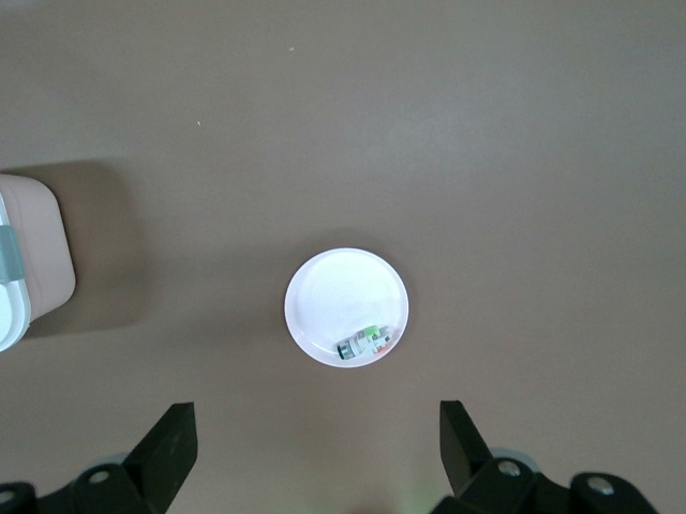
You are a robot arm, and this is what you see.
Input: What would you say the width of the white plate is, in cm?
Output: Around 18.3 cm across.
